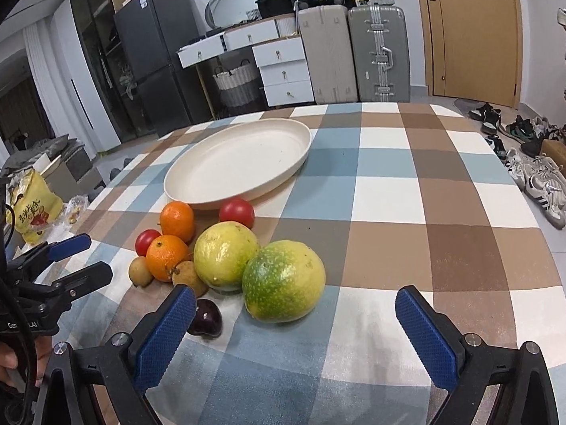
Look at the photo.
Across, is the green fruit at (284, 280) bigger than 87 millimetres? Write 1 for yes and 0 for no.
0
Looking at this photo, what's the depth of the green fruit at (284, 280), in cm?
It's roughly 12.5 centimetres from the lens.
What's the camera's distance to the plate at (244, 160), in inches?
Depth: 12.6 inches.
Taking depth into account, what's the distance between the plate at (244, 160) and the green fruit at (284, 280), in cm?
Close to 23.2 centimetres.
